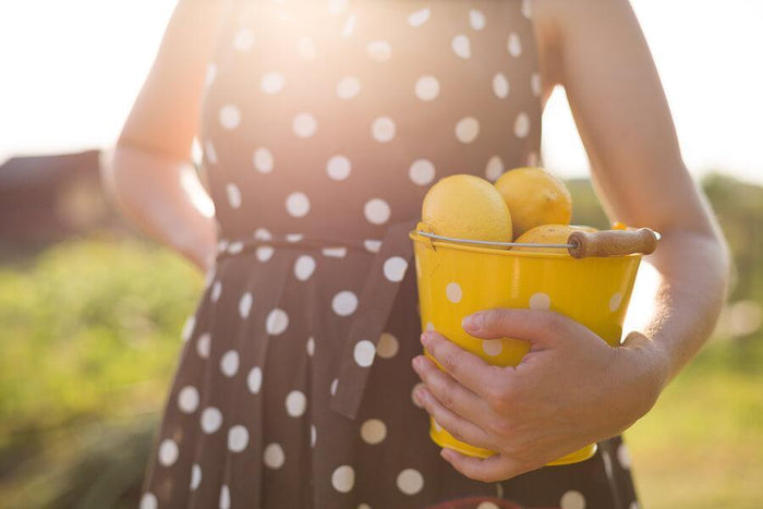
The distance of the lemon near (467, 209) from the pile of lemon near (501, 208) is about 2.8 cm.
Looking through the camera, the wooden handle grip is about 67.9 cm away.
